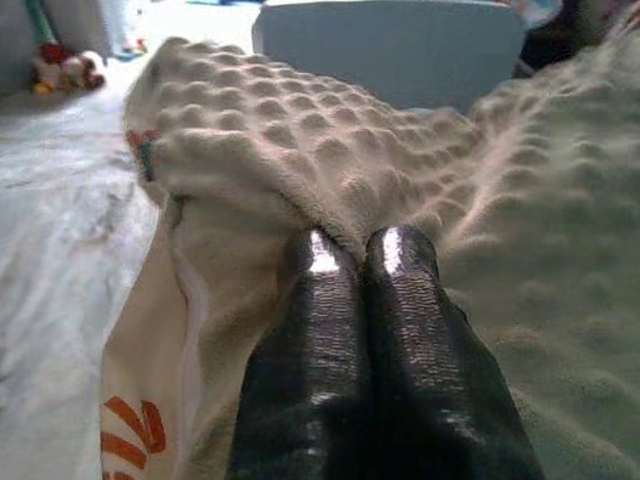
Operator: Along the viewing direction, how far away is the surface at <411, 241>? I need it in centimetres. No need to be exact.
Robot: 9 centimetres
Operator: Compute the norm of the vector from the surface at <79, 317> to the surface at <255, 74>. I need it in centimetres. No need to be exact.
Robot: 106 centimetres
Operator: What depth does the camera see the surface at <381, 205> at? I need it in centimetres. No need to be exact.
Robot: 11 centimetres
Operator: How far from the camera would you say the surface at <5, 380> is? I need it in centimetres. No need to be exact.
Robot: 97 centimetres
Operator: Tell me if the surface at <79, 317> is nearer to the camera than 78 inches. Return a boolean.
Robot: true
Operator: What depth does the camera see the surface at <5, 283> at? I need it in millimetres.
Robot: 1144 millimetres
